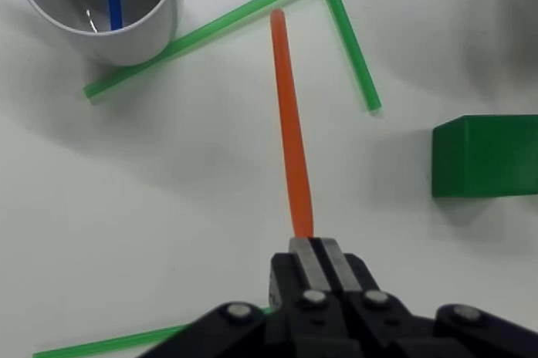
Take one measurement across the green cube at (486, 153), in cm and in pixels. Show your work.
Real size ≈ 5.1 cm
Edges: (486, 115), (487, 197)
Apparent size = √((487 − 486)² + (197 − 115)²) = 82 px
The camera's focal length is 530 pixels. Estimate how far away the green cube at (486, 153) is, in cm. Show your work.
Depth = focal length × real size / apparent size = 530 × 5.1 / 82 = 33.0 cm
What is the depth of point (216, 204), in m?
0.384
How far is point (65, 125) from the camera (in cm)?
38.7
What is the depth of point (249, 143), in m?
0.382
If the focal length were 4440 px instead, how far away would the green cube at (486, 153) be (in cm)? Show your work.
Depth = focal length × real size / apparent size = 4440 × 5.1 / 82 = 276.1 cm
